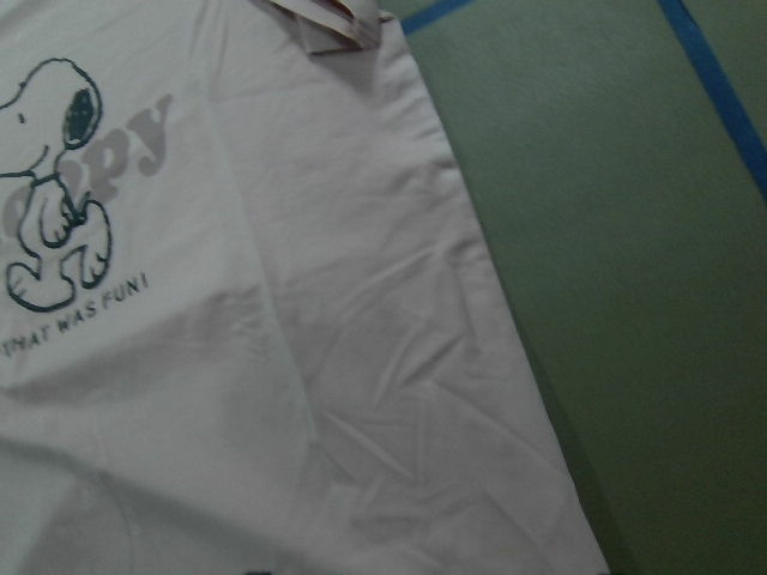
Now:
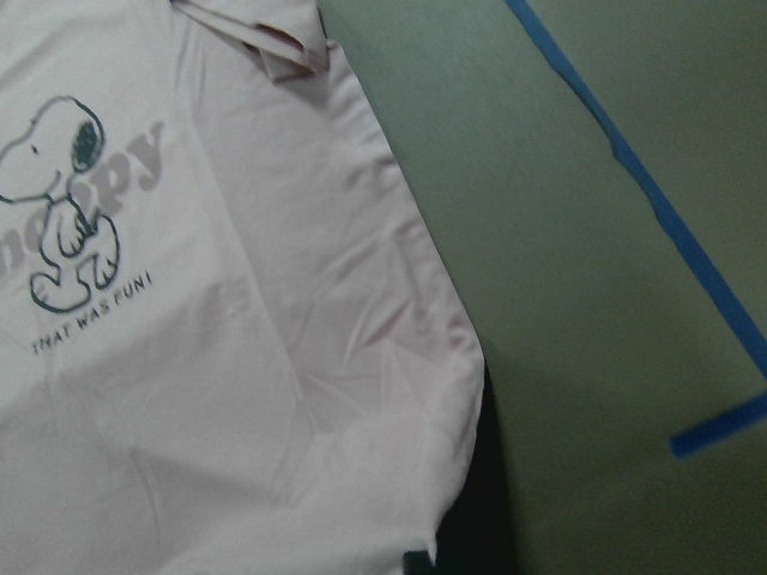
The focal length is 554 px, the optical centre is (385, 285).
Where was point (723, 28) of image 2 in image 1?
out of view
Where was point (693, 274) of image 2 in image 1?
out of view
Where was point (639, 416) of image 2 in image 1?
out of view
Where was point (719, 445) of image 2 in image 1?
out of view
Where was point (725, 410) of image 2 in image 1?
out of view
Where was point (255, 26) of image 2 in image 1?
out of view
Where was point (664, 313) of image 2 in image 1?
out of view
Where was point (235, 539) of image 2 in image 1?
out of view
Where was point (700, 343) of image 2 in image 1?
out of view
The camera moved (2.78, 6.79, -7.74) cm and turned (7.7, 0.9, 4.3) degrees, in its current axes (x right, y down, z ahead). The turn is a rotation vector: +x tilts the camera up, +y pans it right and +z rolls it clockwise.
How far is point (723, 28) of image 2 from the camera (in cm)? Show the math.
Same point in image 1: out of view, so can't triangulate
Depth ~ 31.9 cm
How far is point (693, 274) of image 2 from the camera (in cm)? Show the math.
Same point in image 1: out of view, so can't triangulate
Depth ~ 29.4 cm
